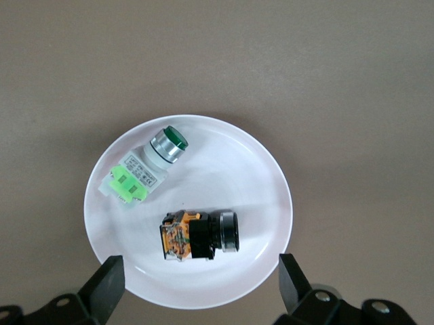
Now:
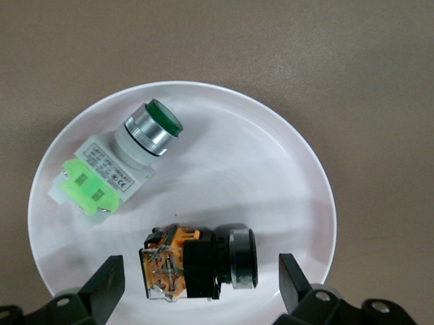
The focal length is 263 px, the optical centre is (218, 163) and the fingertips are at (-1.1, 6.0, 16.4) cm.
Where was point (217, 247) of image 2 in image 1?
[212, 224]
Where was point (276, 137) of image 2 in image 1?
[251, 150]
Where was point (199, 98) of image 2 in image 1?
[199, 124]
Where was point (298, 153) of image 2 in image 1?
[266, 160]
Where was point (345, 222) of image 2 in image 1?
[302, 208]
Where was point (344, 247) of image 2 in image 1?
[302, 226]
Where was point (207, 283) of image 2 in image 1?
[205, 248]
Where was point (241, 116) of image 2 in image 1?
[227, 135]
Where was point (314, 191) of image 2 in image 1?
[277, 186]
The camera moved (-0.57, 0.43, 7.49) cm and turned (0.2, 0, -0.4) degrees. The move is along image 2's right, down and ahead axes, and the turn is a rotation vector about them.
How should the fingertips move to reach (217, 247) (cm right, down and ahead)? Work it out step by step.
In image 1: (212, 224)
Lens distortion: small
Without the rotation = (212, 224) rotated by (-0.2, 0, 0.4) degrees = (212, 225)
Shift in y = 225 − 247 = -22 px
Pixels from centre = 225 − 163 = 62 px
Depth = (focal length × move down − pixels from centre × move ahead) / shift = (263 × 0.43 − 62 × 7.49) / (-22) = (113.09 − 464.38) / (-22) = -351.29 / (-22) = 16.0 cm
Right of the camera = (x − centre x) × depth / focal length = (217 − 218) × 16.0 / 263 = -0.1 cm
Down from the camera = (y − centre y) × depth / focal length = (247 − 163) × 16.0 / 263 = 5.1 cm
From the fingertips = (right, down, depth) − fingertips = (-0.1, 5.1, 16.0) − (-1.1, 6.0, 16.4) = (1.0, -0.9, -0.4) cm
Between the fingers? yes
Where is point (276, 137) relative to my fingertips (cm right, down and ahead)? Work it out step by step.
In image 1: (251, 150)
Lens distortion: small
Without the rotation = (251, 150) rotated by (-0.2, 0, 0.4) degrees = (251, 151)
Shift in x = 251 − 276 = -25 px
Pixels from centre = 251 − 218 = 33 px
Depth = (focal length × move right − pixels from centre × move ahead) / shift = (263 × (-0.57) − 33 × 7.49) / (-25) = (-149.91 − 247.17) / (-25) = -397.08 / (-25) = 15.9 cm
Right of the camera = (x − centre x) × depth / focal length = (276 − 218) × 15.9 / 263 = 3.5 cm
Down from the camera = (y − centre y) × depth / focal length = (137 − 163) × 15.9 / 263 = -1.6 cm
From the fingertips = (right, down, depth) − fingertips = (3.5, -1.6, 15.9) − (-1.1, 6.0, 16.4) = (4.6, -7.6, -0.5) cm
Between the fingers? no
